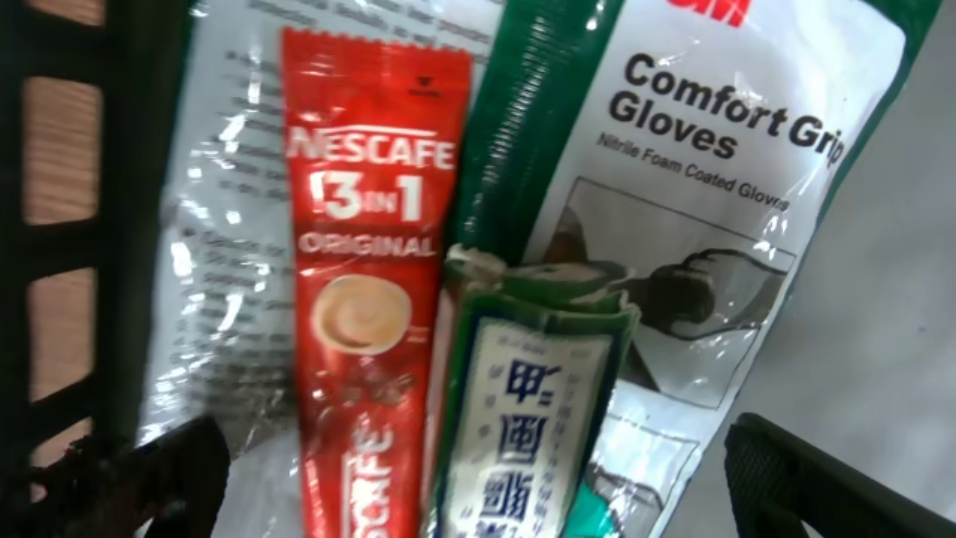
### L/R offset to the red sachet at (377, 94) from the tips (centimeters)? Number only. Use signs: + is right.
-1.7

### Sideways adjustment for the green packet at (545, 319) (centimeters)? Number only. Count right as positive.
+1.2

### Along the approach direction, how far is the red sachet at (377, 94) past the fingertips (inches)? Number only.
0.8

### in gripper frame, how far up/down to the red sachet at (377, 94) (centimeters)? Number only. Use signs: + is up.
+6.2

